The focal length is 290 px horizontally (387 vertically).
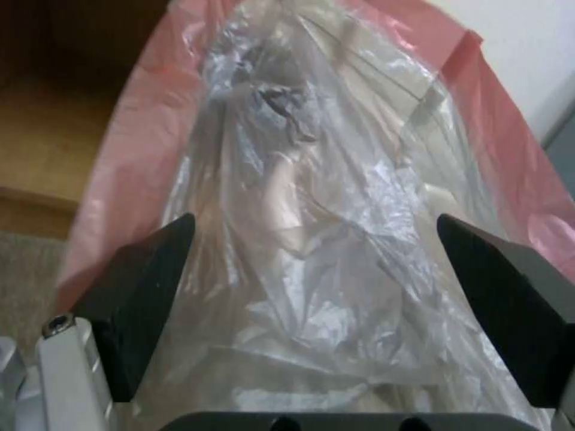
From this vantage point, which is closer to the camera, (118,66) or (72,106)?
(72,106)

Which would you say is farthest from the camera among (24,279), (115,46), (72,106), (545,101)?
(545,101)

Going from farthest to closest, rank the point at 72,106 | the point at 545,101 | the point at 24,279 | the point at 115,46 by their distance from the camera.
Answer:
1. the point at 545,101
2. the point at 115,46
3. the point at 72,106
4. the point at 24,279

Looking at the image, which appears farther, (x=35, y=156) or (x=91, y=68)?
(x=91, y=68)

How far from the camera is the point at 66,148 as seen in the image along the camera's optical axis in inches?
16.39

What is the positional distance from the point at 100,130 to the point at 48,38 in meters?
0.199

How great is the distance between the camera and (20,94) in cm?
43.2

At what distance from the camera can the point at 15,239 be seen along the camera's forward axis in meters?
0.382

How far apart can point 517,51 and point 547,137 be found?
28.7cm

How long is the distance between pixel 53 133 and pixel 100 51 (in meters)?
0.206

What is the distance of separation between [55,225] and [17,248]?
0.150ft

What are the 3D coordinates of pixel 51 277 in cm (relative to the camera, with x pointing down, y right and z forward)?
(5.9, -30.6, 37.6)

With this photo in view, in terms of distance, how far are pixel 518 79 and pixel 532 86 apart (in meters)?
0.053

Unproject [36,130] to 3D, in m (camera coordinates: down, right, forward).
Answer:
(-0.091, -0.357, 0.412)

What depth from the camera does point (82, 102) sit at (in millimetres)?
478

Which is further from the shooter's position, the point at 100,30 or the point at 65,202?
the point at 100,30

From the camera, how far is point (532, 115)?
81.8 cm

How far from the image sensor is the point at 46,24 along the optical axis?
1.673 feet

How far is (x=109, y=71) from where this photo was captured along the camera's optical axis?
551 mm

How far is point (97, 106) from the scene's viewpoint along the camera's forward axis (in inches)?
19.22

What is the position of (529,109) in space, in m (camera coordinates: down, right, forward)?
(-0.220, 0.660, 0.806)

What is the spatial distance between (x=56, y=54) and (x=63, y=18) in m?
0.055

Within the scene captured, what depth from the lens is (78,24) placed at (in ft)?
1.766
